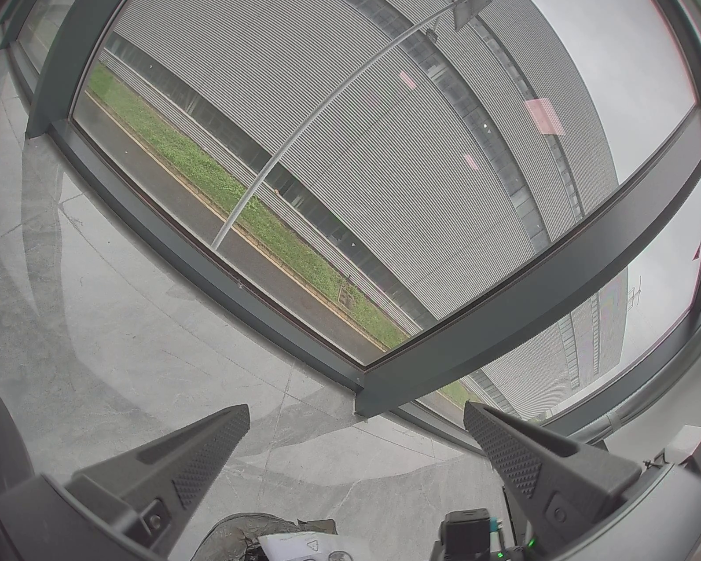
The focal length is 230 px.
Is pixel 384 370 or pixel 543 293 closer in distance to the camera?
pixel 543 293

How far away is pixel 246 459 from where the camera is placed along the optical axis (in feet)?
1.143

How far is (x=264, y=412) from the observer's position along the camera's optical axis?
445 millimetres

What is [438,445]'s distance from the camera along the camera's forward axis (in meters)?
0.832

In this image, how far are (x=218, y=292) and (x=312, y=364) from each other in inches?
12.69

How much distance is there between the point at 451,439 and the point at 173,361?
1177 millimetres

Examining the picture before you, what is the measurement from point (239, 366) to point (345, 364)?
33.0 cm

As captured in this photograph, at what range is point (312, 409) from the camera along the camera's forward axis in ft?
1.774

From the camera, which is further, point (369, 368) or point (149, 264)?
point (369, 368)

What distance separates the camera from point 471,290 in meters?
0.587

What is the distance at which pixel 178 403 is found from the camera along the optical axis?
324 millimetres

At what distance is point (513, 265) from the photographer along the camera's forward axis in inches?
21.58

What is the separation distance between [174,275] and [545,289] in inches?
35.85

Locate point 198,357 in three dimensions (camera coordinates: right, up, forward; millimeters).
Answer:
(-321, -159, 408)

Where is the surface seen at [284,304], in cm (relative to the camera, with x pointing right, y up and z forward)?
(-19.2, -6.9, 64.0)

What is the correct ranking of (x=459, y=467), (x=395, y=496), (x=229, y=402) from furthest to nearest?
(x=459, y=467), (x=395, y=496), (x=229, y=402)

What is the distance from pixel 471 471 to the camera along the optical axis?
2.918 feet

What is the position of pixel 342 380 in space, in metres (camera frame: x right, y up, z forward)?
(-0.026, -0.305, 0.658)

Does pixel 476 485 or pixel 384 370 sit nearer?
pixel 384 370

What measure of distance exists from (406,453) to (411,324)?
19.18 inches

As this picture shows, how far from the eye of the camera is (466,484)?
78.4 centimetres

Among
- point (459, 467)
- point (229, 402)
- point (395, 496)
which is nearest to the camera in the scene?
point (229, 402)

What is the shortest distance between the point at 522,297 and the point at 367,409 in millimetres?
537
